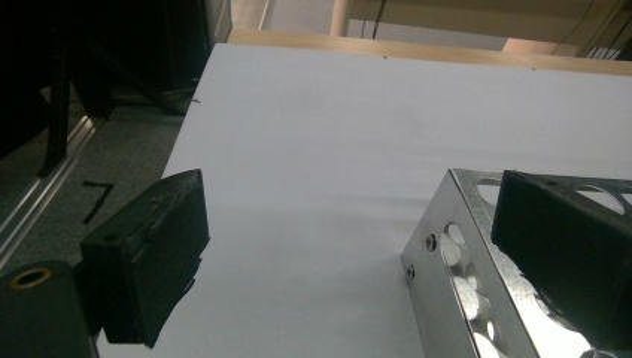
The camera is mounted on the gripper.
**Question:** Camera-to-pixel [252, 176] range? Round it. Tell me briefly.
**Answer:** Around 23 cm.

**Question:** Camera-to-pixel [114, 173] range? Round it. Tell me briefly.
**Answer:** Around 118 cm.

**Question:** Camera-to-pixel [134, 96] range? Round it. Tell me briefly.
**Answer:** Around 147 cm.

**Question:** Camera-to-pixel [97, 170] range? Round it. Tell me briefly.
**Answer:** Around 118 cm.

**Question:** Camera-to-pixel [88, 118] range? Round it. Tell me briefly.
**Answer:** Around 139 cm.

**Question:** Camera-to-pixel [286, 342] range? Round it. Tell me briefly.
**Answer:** Around 16 cm.

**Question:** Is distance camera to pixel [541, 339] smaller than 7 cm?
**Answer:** no

